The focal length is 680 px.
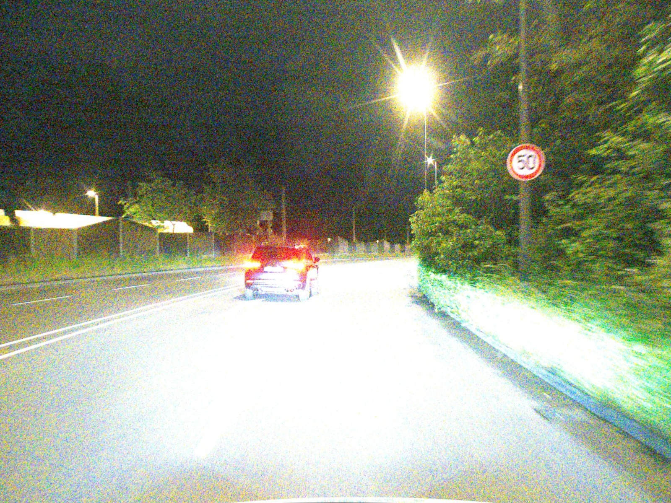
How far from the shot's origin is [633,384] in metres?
5.81

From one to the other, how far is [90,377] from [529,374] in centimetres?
530

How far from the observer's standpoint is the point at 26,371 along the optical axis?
8.18 meters

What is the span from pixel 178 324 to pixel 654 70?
360 inches

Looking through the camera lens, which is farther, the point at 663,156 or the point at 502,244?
the point at 502,244

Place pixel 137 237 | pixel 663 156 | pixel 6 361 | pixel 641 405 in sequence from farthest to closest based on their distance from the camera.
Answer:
pixel 137 237 > pixel 663 156 > pixel 6 361 > pixel 641 405

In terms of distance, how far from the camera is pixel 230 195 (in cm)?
5051

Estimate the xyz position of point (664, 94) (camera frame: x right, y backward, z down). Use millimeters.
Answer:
(4576, -9405, -2075)

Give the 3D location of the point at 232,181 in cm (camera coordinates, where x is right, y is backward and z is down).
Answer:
(-775, -5090, -499)

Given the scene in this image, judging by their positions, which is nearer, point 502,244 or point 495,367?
point 495,367

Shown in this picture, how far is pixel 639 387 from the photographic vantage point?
557 cm

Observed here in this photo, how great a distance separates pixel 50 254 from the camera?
3016 cm

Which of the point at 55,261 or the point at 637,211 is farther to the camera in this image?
the point at 55,261

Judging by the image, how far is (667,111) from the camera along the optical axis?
9.56 m

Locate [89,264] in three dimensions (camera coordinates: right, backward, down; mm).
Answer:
(-10769, -29714, 539)

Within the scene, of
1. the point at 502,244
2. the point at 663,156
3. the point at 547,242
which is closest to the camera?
the point at 663,156

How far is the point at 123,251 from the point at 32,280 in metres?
12.3

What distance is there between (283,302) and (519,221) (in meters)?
6.66

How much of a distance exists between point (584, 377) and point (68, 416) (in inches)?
194

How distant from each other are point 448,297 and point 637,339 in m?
10.9

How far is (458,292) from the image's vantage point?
14.9 meters

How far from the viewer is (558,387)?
24.9ft

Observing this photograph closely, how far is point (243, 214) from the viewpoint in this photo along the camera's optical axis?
50772 millimetres
